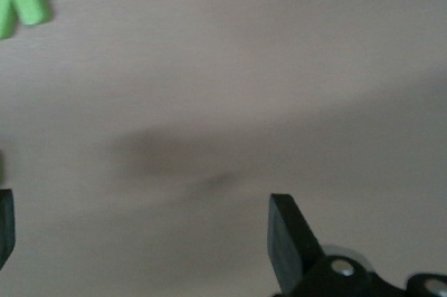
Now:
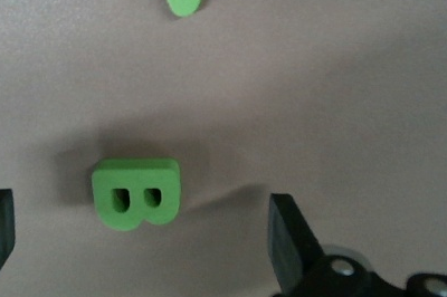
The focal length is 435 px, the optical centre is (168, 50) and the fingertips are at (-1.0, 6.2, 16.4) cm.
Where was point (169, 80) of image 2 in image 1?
out of view
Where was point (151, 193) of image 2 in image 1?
out of view
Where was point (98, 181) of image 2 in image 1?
out of view
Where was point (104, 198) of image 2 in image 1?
out of view
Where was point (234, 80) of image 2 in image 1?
[28, 91]
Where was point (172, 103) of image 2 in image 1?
out of view
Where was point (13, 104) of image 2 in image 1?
out of view
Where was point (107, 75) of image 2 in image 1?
out of view
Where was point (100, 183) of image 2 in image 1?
out of view
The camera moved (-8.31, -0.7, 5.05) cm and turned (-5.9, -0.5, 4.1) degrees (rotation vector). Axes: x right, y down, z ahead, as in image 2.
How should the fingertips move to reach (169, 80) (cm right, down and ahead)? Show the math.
Match in image 1: out of view, so can't triangulate
Depth: about 15.2 cm
Right of the camera = (x - centre x) * depth / focal length = (169 - 168) * 15.2 / 435 = 0.0 cm
Down from the camera = (y - centre y) * depth / focal length = (80 - 50) * 15.2 / 435 = 1.0 cm
From the fingertips = (right, down, depth) - fingertips = (0.0, 1.0, 15.2) - (-1.0, 6.2, 16.4) = (1.0, -5.2, -1.2) cm
Between the fingers? no
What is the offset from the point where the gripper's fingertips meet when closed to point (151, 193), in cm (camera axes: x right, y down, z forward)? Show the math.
Match in image 1: out of view, so can't triangulate
Depth: about 15.7 cm
Right of the camera = (x - centre x) * depth / focal length = (151 - 168) * 15.7 / 435 = -0.6 cm
Down from the camera = (y - centre y) * depth / focal length = (193 - 50) * 15.7 / 435 = 5.2 cm
From the fingertips = (right, down, depth) - fingertips = (-0.6, 5.2, 15.7) - (-1.0, 6.2, 16.4) = (0.4, -1.0, -0.7) cm
Between the fingers? maybe
